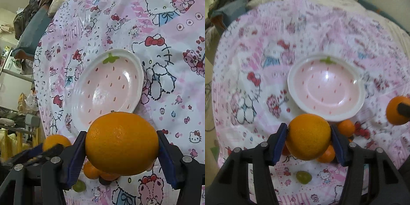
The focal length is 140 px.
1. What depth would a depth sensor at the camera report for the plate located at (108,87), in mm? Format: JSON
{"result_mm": 303}
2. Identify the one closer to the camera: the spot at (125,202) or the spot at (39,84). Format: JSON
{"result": "spot at (125,202)"}
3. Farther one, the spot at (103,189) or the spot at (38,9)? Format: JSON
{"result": "spot at (38,9)"}
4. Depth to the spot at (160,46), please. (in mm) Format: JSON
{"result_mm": 210}
